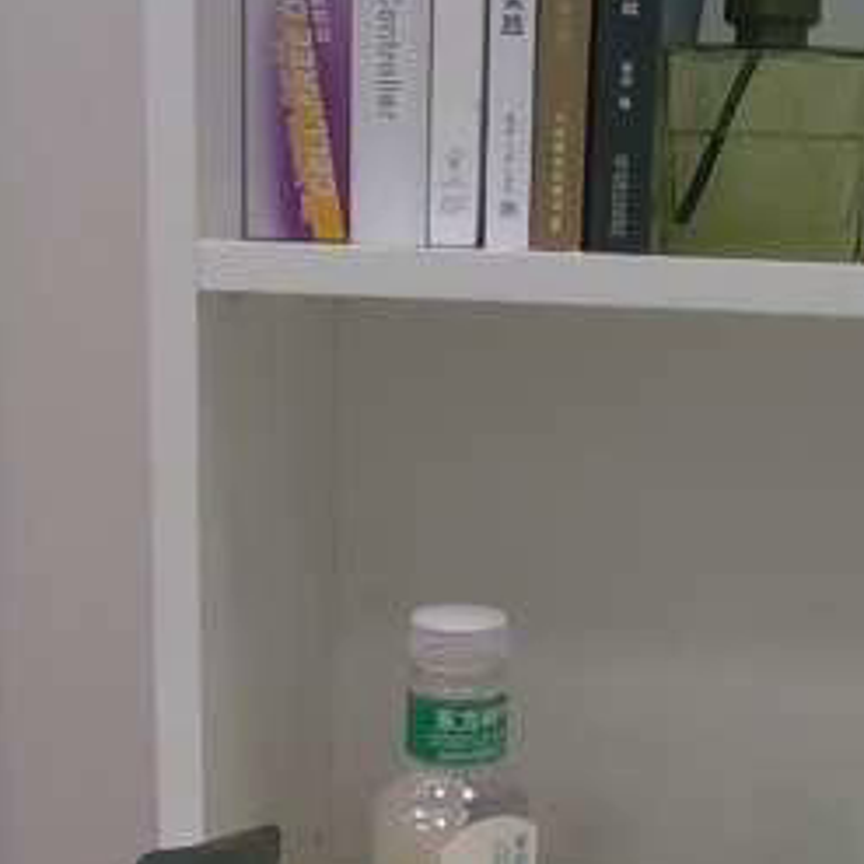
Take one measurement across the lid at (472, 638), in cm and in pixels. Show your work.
Physical size ≈ 3.8 cm
Opposite edges: (411, 638), (508, 638)
Apparent size = 508 − 411 = 97 px
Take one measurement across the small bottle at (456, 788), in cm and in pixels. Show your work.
Physical size ≈ 5.3 cm
Opposite edges: (386, 787), (519, 790)
Apparent size = √((519 − 386)² + (790 − 787)²) = 133 px
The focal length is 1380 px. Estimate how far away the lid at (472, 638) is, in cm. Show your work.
Distance from the camera = focal length × physical size ÷ apparent size = 1380 × 3.8 ÷ 97 = 54.1 cm
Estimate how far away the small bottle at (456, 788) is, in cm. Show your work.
Distance from the camera = focal length × physical size ÷ apparent size = 1380 × 5.3 ÷ 133 = 55.0 cm
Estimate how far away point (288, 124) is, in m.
0.539
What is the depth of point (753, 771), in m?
0.768
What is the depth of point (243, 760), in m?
0.586
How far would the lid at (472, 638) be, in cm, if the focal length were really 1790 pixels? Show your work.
Distance from the camera = focal length × physical size ÷ apparent size = 1790 × 3.8 ÷ 97 = 70.1 cm
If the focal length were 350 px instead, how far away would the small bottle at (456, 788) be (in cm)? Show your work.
Distance from the camera = focal length × physical size ÷ apparent size = 350 × 5.3 ÷ 133 = 13.9 cm
